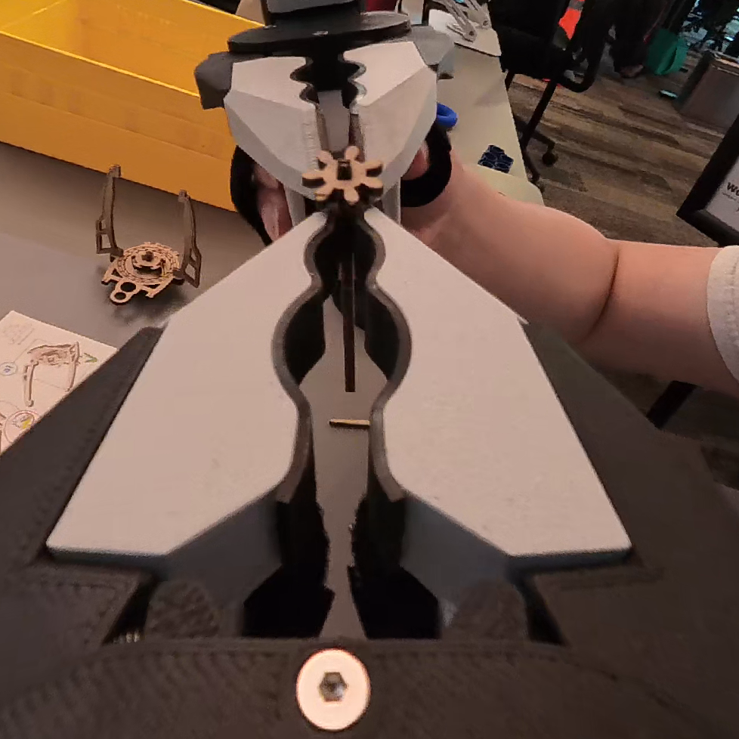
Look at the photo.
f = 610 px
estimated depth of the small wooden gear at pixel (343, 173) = 12.8 centimetres.
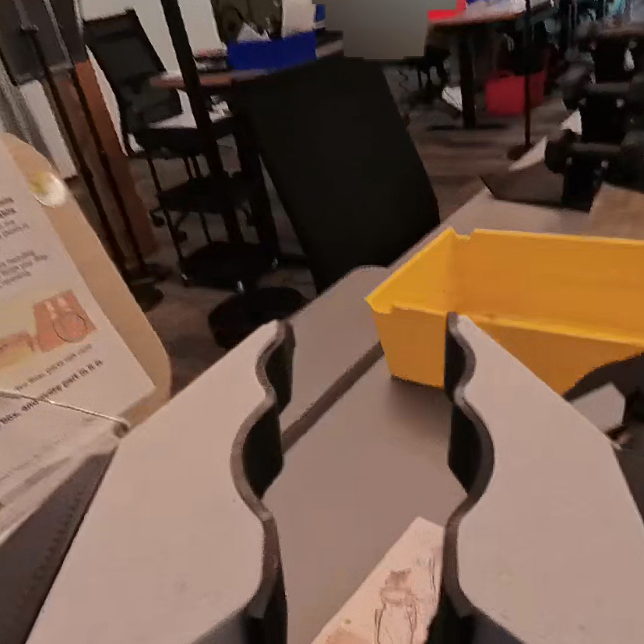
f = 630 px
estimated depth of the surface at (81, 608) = 7.1 centimetres.
